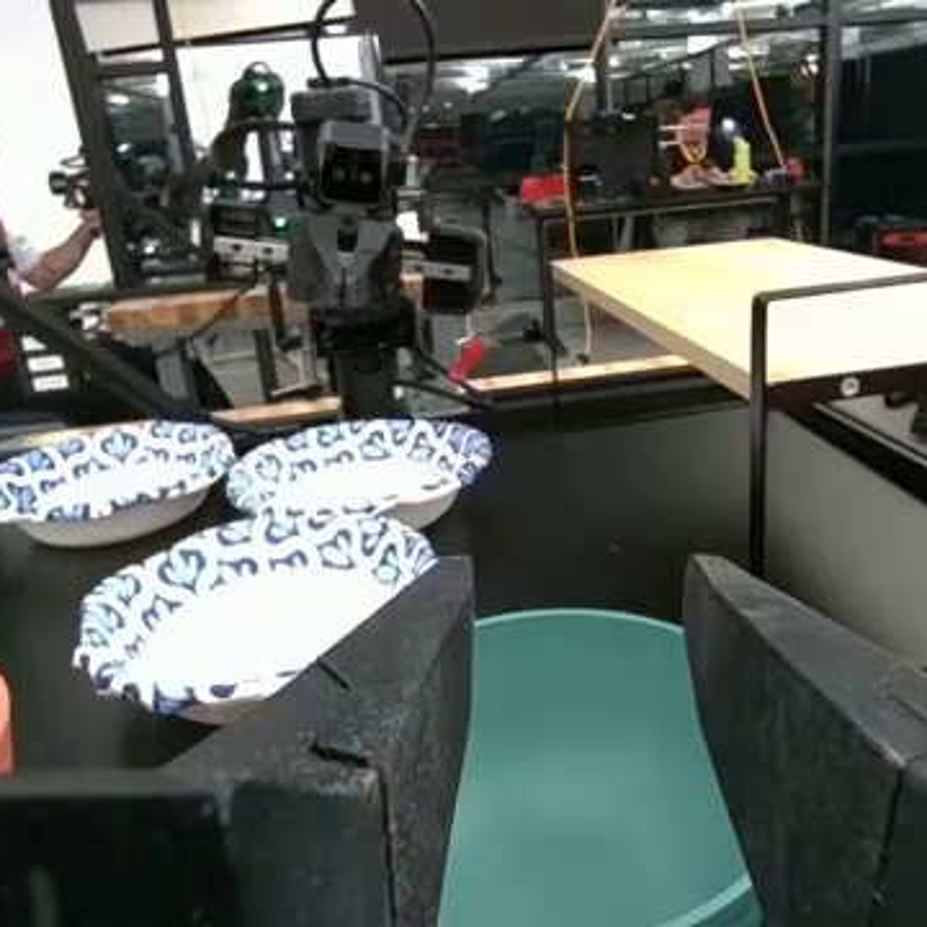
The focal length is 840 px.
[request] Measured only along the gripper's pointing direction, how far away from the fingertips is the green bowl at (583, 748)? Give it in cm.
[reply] 15.7 centimeters.
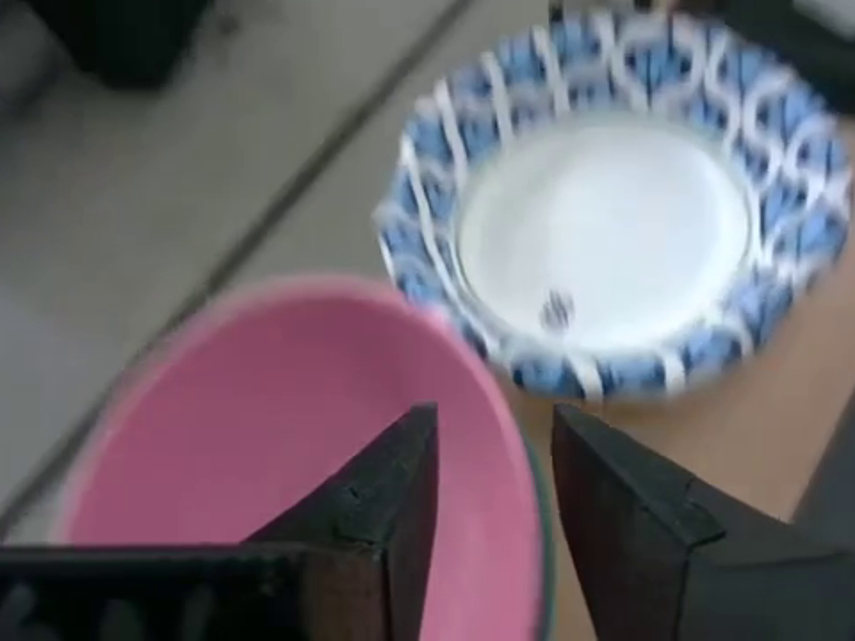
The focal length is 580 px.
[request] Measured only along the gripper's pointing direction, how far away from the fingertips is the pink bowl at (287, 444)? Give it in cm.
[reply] 8.5 centimeters.
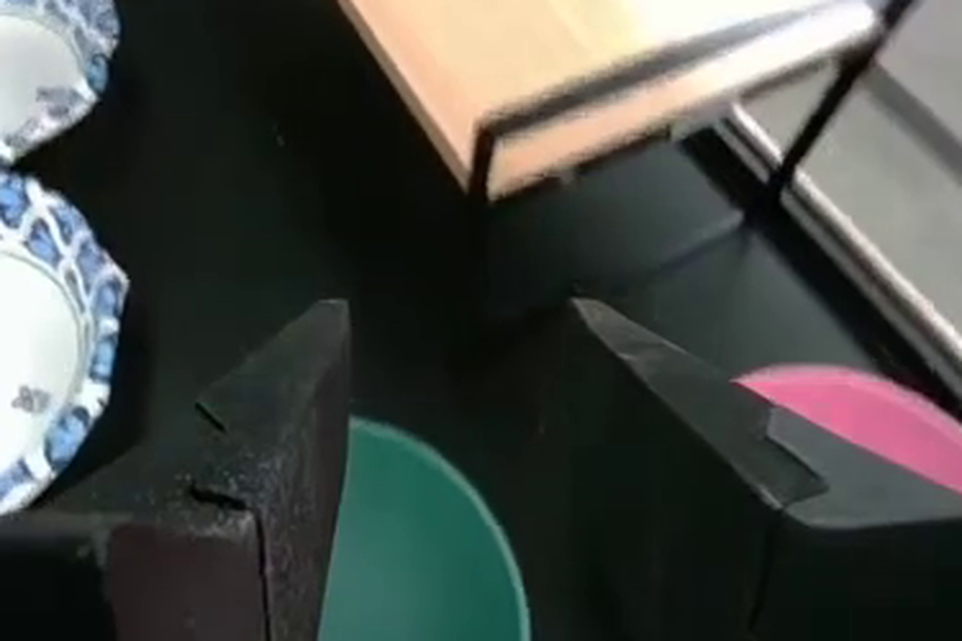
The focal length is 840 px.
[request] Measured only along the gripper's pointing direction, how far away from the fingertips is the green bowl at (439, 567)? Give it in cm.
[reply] 15.6 centimeters.
